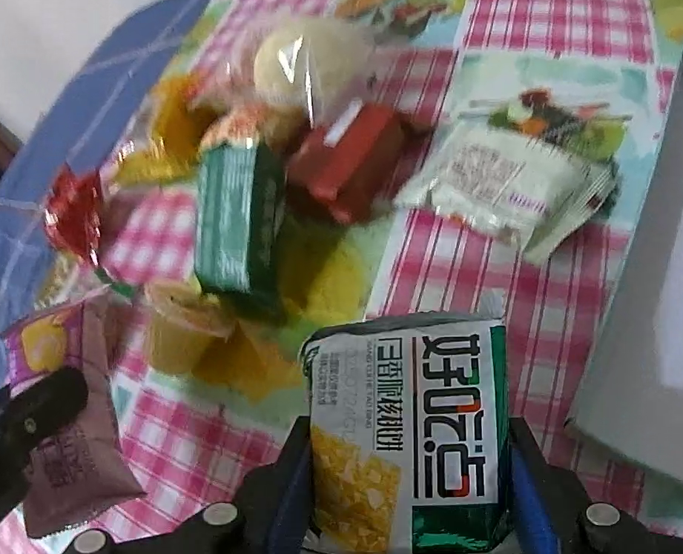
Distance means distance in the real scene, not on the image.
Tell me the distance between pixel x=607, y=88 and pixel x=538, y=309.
14.3 centimeters

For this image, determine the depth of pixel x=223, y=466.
18.9 centimeters

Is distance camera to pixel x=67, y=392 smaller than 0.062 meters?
no

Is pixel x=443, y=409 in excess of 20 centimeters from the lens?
no

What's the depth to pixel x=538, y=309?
17.2 centimeters

